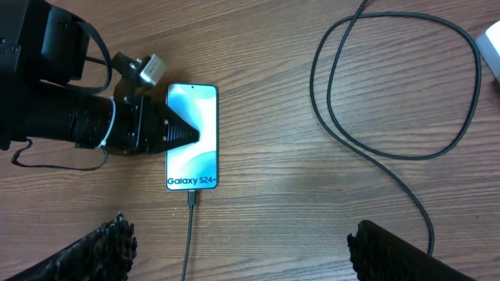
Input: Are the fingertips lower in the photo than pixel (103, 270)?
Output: No.
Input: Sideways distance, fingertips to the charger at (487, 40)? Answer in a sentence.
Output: The arm's lateral step to align the jaws with the charger at (487, 40) is 27.7 cm to the right.
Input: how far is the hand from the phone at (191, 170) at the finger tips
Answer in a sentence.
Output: The gap from the gripper tips to the phone at (191, 170) is around 28.8 cm.
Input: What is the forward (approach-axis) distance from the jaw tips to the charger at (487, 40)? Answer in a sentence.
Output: The approach-axis offset between the TCP and the charger at (487, 40) is 24.5 cm.
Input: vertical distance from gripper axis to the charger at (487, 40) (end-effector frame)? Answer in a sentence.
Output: To bring the jaws onto the charger at (487, 40) vertically in the wrist view, the gripper should travel 5.5 cm up.
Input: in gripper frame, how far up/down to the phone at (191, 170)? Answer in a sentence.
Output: In gripper coordinates, the vertical correction needed to align with the phone at (191, 170) is 12.4 cm down.
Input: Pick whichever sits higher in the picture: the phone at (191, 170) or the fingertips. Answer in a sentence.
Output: The phone at (191, 170) is higher in the picture.
